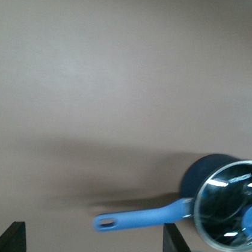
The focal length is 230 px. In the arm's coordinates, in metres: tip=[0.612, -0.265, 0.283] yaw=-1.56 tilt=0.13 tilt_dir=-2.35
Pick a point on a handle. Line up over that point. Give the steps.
Handle: at (142, 217)
Where the gripper would land: (91, 144)
Offset right in the image ≈ 0.077 m
Offset up in the image ≈ -0.102 m
Image right, in the arm's axes = (cos(yaw), sin(yaw)) = (cos(-1.56), sin(-1.56)) = (0.011, -1.000)
Image up, in the arm's axes = (-sin(yaw), cos(yaw)) = (1.000, 0.011)
Move = offset right · image right + offset up · image up = 0.077 · (0.011, -1.000) + (-0.102) · (1.000, 0.011) = (-0.101, -0.078) m
New position = tip + move = (0.612, -0.265) + (-0.101, -0.078) = (0.511, -0.343) m
Length of the move = √((-0.101)² + (-0.078)²) = 0.128 m
Already lined up (within 0.02 m)? 0.128 ≥ 0.02, so no
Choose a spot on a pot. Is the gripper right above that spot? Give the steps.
Pot: at (199, 175)
Where the gripper would land: (91, 144)
Offset right in the image ≈ 0.198 m
Offset up in the image ≈ -0.057 m
Image right, in the arm's axes = (cos(yaw), sin(yaw)) = (cos(-1.56), sin(-1.56)) = (0.011, -1.000)
Image up, in the arm's axes = (-sin(yaw), cos(yaw)) = (1.000, 0.011)
Move = offset right · image right + offset up · image up = 0.198 · (0.011, -1.000) + (-0.057) · (1.000, 0.011) = (-0.055, -0.199) m
New position = tip + move = (0.612, -0.265) + (-0.055, -0.199) = (0.557, -0.464) m
Length of the move = √((-0.055)² + (-0.199)²) = 0.206 m
Lined up (within 0.02 m)? 0.206 ≥ 0.02, so no
